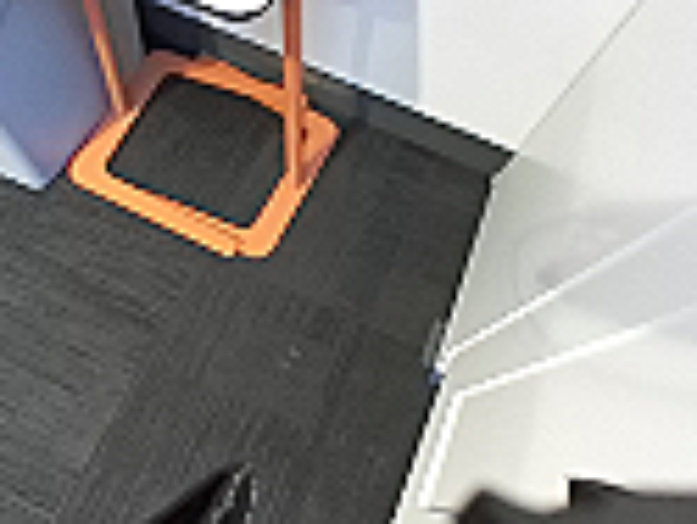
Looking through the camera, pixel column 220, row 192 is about 43.0 inches away.
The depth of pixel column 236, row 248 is 41.3 inches.
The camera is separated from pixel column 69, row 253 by 39.0 inches.
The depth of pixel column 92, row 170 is 41.3 inches.
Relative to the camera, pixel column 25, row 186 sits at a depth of 40.2 inches.
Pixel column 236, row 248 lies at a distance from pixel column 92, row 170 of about 14.2 inches.
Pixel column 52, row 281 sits 37.8 inches from the camera.
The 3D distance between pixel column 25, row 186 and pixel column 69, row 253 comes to 7.4 inches.
